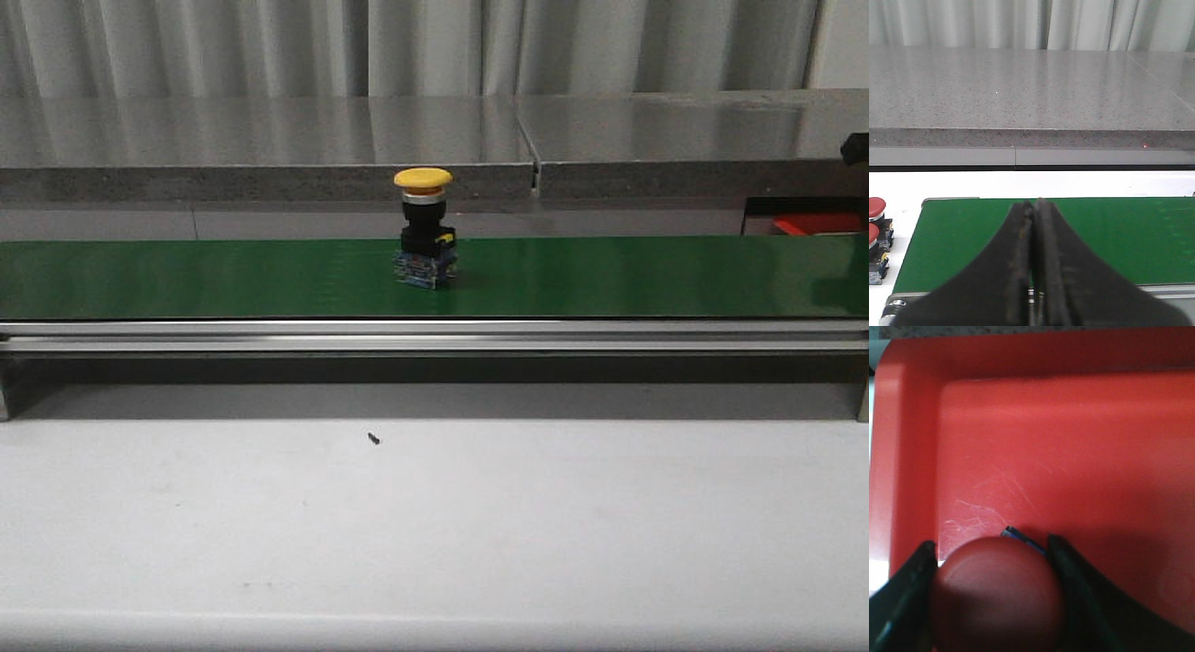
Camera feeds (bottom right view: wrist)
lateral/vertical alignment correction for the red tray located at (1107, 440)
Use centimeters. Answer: 5.7 cm to the right, then 1.9 cm up
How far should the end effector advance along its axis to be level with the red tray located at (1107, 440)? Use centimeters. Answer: 8.0 cm
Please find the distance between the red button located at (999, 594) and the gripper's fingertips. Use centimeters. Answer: 2.7 cm
